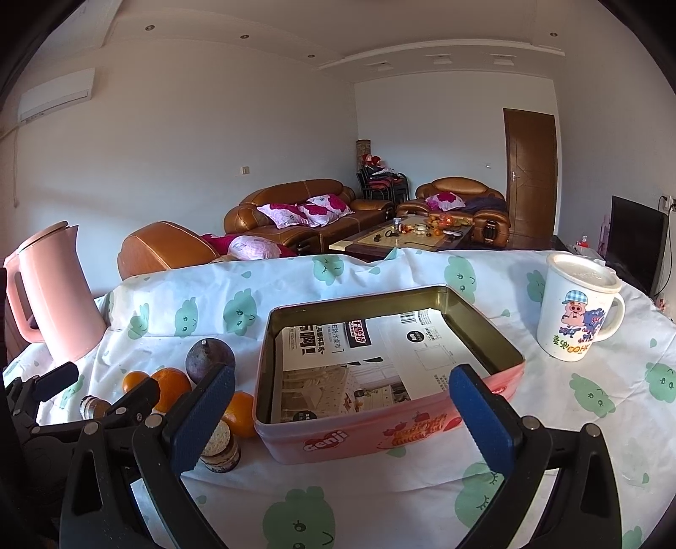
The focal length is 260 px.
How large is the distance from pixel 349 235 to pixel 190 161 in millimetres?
1841

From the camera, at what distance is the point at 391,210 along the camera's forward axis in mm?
3552

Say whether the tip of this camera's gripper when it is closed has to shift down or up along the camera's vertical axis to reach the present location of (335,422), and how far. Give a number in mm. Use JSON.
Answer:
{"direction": "down", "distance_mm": 39}

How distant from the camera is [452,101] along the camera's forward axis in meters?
3.061

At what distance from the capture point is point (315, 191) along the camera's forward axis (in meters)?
3.160

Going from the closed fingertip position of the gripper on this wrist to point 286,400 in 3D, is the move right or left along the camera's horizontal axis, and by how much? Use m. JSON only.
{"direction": "left", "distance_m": 0.048}

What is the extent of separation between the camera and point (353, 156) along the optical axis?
4.116 meters

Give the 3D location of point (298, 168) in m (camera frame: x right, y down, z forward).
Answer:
(-0.568, -1.650, 3.203)

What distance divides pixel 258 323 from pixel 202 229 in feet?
8.106

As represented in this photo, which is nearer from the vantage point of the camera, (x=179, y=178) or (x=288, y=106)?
(x=179, y=178)

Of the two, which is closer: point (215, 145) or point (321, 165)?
point (215, 145)

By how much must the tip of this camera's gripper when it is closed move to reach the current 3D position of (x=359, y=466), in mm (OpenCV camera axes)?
(11, 84, 18)

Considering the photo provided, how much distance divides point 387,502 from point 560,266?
27.6cm

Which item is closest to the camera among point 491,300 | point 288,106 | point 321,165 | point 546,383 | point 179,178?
point 546,383

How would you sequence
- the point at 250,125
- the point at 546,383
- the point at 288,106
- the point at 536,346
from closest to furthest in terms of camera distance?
the point at 546,383
the point at 536,346
the point at 250,125
the point at 288,106

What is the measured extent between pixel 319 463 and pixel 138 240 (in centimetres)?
141.5

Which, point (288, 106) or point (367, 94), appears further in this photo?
point (367, 94)

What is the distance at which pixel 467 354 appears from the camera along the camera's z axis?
0.234m

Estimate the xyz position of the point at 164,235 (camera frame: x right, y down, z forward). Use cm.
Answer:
(-90.2, -28.7, 108.7)

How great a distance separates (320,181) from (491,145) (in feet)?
9.007

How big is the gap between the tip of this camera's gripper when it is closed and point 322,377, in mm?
112

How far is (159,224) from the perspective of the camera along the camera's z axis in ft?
3.777

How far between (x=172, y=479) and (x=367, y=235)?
196.7cm

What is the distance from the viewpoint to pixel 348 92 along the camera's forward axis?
364.4 cm

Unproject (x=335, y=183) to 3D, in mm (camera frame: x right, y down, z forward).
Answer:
(-76, -1540, 3519)

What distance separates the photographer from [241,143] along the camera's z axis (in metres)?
2.414

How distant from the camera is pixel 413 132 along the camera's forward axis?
3.635 metres
